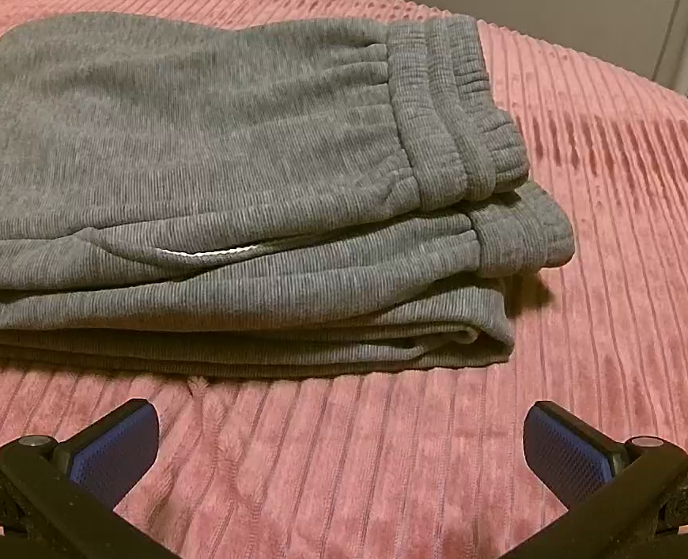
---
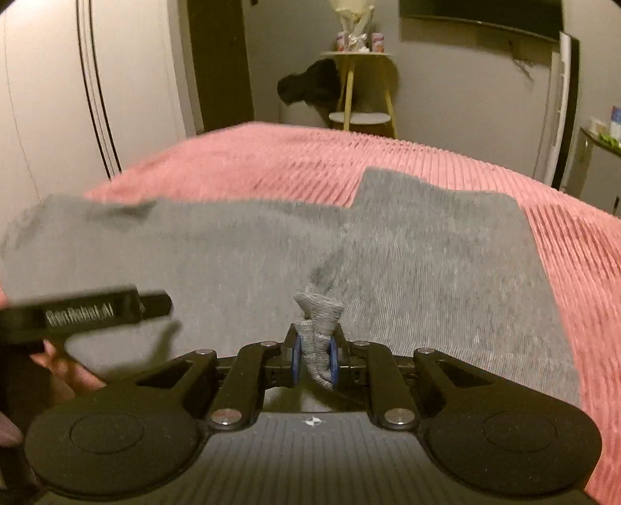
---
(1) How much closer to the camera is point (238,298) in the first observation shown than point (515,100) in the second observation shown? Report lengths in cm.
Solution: 101
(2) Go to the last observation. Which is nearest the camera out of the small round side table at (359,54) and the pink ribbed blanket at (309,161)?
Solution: pink ribbed blanket
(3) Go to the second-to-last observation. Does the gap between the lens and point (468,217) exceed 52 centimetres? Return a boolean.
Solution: false
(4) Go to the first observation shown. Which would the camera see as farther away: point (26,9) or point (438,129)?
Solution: point (26,9)
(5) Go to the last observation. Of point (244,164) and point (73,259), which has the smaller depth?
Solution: point (73,259)
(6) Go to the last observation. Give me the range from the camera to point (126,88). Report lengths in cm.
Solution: 103
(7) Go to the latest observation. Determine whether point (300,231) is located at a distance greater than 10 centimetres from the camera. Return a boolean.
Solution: true
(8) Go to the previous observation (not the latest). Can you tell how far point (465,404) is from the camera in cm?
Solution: 23
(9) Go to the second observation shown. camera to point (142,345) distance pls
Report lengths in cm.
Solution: 17
